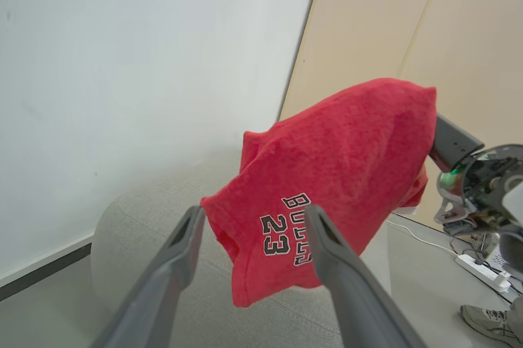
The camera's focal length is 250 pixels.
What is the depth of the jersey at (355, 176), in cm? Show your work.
True size ≈ 18.1 cm
Endpoints: (216, 237), (431, 144)
Apparent size = √((431 − 216)² + (237 − 144)²) = 234 px
Distance = focal length × true size ÷ apparent size = 250 × 18.1 ÷ 234 = 19.3 cm
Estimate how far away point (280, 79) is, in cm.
145.3
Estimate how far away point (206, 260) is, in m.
0.386
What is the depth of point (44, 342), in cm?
50.0
